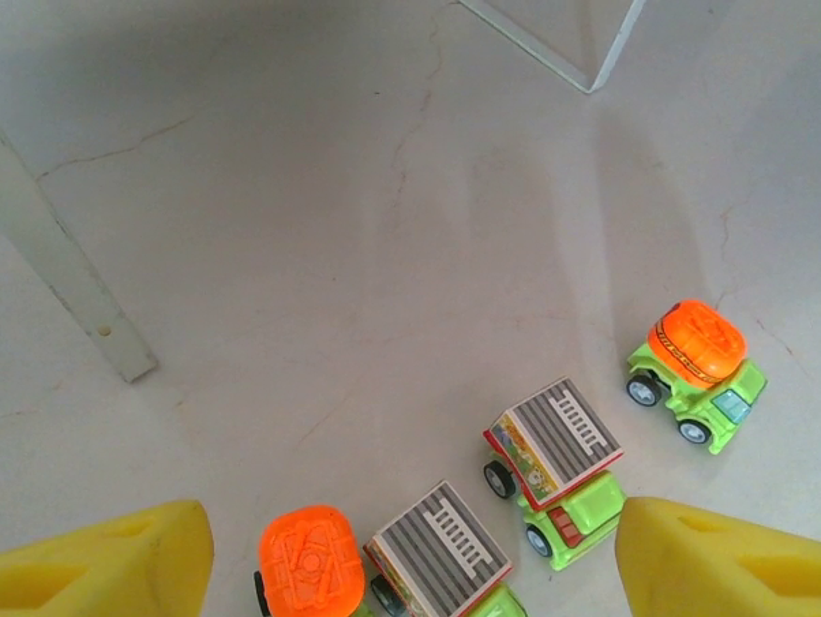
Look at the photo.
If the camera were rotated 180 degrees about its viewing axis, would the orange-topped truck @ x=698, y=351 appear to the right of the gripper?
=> no
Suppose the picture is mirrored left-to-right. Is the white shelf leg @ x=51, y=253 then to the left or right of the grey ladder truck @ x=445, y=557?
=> right
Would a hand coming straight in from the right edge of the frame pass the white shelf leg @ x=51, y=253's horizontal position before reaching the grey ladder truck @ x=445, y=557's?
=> no
